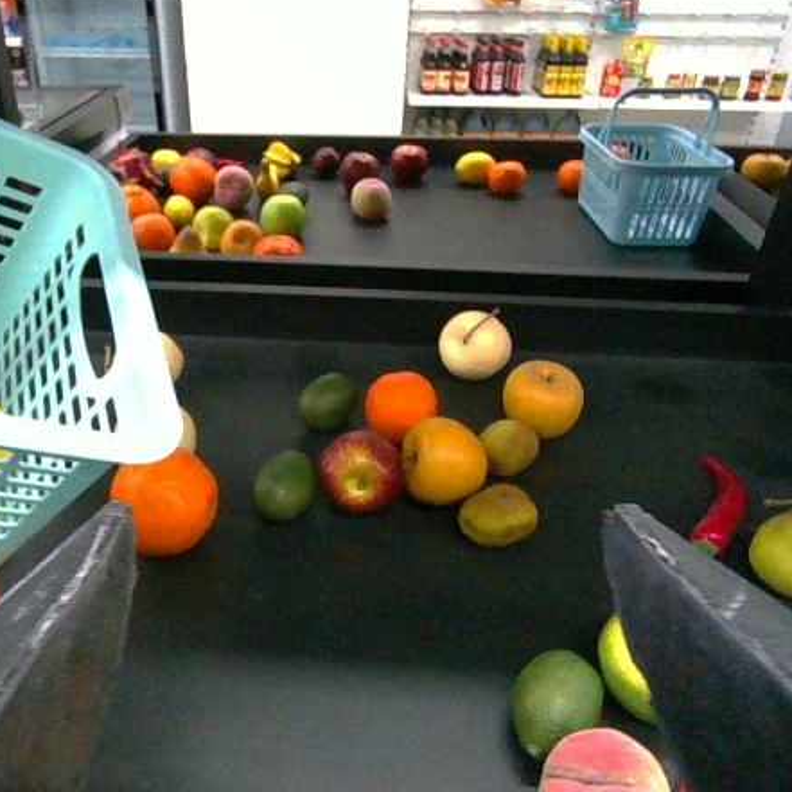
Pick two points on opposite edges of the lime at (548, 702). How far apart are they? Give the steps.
True span ≈ 7.1 cm
Opposite edges: (514, 724), (596, 672)
Span in pixels = √((596 − 514)² + (724 − 672)²) = 97 px
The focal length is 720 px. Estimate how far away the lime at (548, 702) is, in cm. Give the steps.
Depth = focal length × true span ÷ span in pixels = 720 × 7.1 ÷ 97 = 52.7 cm
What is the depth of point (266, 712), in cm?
52.9
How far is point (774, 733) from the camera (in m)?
0.069
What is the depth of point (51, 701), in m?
0.075
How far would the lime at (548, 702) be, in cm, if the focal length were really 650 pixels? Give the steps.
Depth = focal length × true span ÷ span in pixels = 650 × 7.1 ÷ 97 = 47.6 cm
